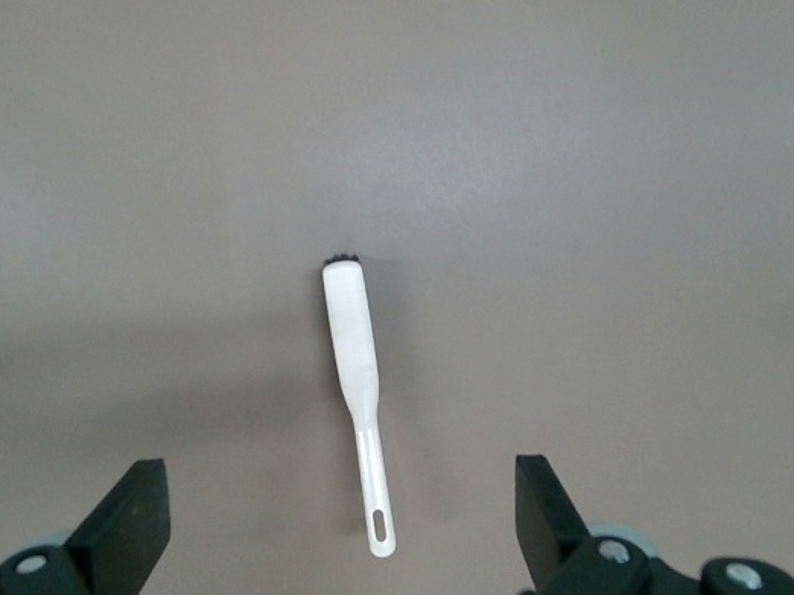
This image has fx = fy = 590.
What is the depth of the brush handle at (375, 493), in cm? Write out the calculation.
True size: about 11.6 cm
Edge pixels: (366, 428), (384, 556)
Size in the image = sqrt((384 - 366)^2 + (556 - 428)^2) = 129 px
Depth = focal length * true size / size in the image = 590 * 11.6 / 129 = 53.1 cm
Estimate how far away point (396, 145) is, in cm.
60.5
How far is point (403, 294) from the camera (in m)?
0.615
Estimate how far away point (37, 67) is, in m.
0.585
